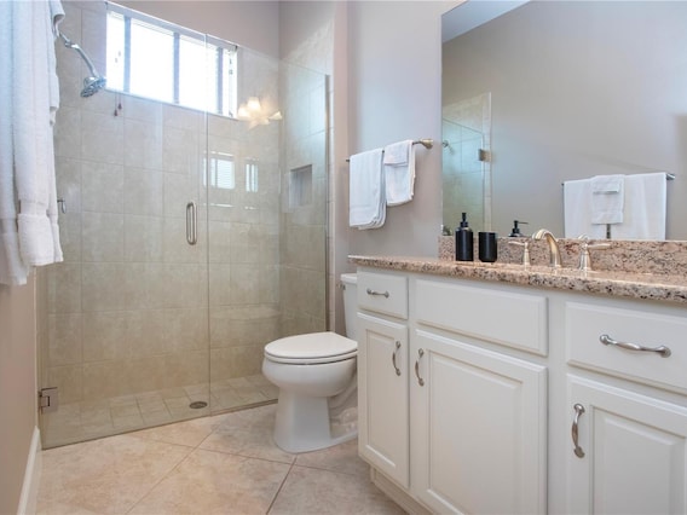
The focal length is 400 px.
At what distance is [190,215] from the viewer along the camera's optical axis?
2.61 metres

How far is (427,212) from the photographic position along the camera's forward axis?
1.95m

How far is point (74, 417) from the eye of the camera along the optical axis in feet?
7.15

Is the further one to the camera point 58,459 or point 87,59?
point 87,59

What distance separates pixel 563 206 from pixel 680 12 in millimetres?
600

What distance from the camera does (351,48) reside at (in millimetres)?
2432

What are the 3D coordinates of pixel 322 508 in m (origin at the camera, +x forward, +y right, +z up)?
(1.42, -0.07, -0.88)

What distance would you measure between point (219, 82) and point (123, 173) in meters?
0.84

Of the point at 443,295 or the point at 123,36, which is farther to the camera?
the point at 123,36

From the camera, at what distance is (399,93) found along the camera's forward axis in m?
2.09

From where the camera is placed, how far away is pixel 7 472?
1068 millimetres

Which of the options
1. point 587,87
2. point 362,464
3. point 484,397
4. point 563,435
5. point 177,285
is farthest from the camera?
point 177,285

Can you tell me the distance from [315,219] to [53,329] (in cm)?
160

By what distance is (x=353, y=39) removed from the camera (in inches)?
95.1

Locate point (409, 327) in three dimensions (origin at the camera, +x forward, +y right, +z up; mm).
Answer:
(1283, 211, -223)

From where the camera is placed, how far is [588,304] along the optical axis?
0.82m

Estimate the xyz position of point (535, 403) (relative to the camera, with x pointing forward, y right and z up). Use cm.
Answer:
(91, 44, -33)

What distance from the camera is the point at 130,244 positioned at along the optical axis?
2486mm

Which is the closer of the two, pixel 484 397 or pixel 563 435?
pixel 563 435

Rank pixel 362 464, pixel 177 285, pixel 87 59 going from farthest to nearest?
pixel 177 285 → pixel 87 59 → pixel 362 464

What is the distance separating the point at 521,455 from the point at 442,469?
0.95ft

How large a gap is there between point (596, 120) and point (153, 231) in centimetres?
239

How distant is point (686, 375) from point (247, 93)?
2.66 metres
